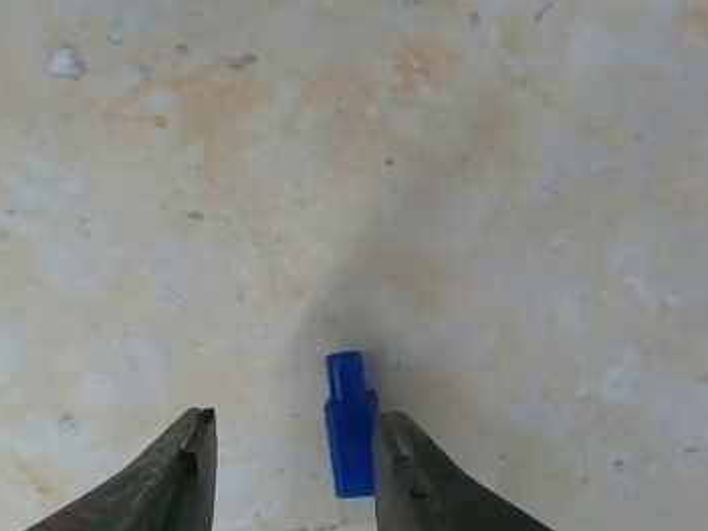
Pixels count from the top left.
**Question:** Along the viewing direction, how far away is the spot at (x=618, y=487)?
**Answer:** 0.189 m

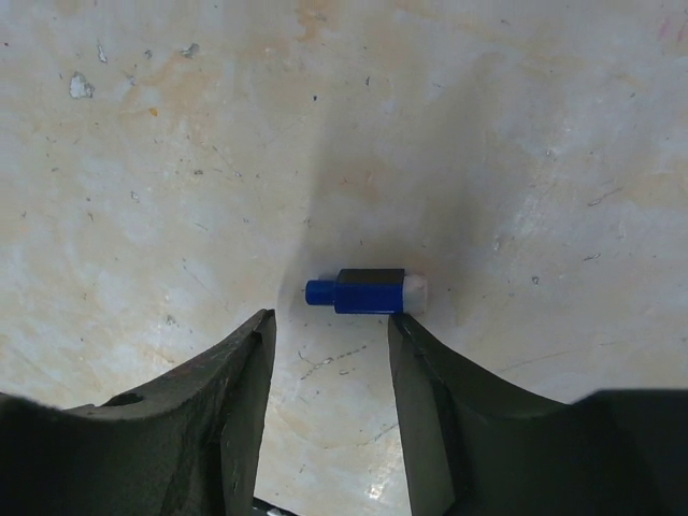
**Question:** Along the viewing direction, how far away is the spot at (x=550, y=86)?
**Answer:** 0.114 m

